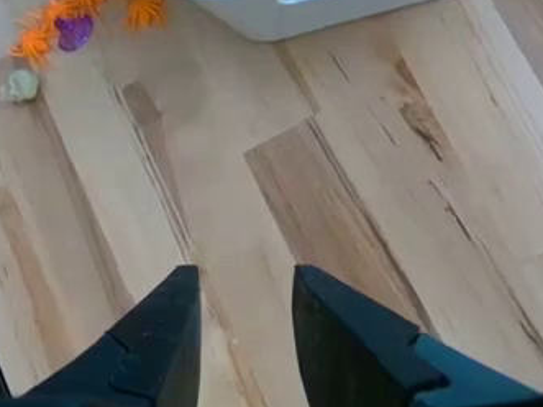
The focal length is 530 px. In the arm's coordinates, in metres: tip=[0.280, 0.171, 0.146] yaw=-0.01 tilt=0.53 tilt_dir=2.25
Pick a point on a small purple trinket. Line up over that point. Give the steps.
Small purple trinket: at (74, 28)
Going straight down, the gripper lands at: (337, 247)
Error right in the picture ~ -0.141 m
Error up in the picture ~ 0.119 m
Picture right, in the arm's axes = (cos(yaw), sin(yaw)) = (cos(-0.01), sin(-0.01)) = (1.000, -0.010)
Picture up, in the arm's axes = (-sin(yaw), cos(yaw)) = (0.010, 1.000)
Move = error right * picture right + error up * picture up = -0.141 * (1.000, -0.010) + 0.119 * (0.010, 1.000) = (-0.140, 0.120) m
Target = tip + move = (0.280, 0.171) + (-0.140, 0.120) = (0.140, 0.291) m
Distance to move = sqrt((-0.140)**2 + 0.120**2) = 0.184 m
Lined up to begin with (within 0.02 m)? 0.184 >= 0.02, so no
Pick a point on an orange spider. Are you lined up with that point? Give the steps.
Orange spider: at (31, 48)
Going straight down, the gripper lands at: (337, 247)
Error right in the picture ~ -0.167 m
Error up in the picture ~ 0.109 m
Picture right, in the arm's axes = (cos(yaw), sin(yaw)) = (cos(-0.01), sin(-0.01)) = (1.000, -0.010)
Picture up, in the arm's axes = (-sin(yaw), cos(yaw)) = (0.010, 1.000)
Move = error right * picture right + error up * picture up = -0.167 * (1.000, -0.010) + 0.109 * (0.010, 1.000) = (-0.166, 0.111) m
Target = tip + move = (0.280, 0.171) + (-0.166, 0.111) = (0.114, 0.282) m
Distance to move = sqrt((-0.166)**2 + 0.111**2) = 0.200 m
Lined up (within 0.02 m)? 0.200 >= 0.02, so no
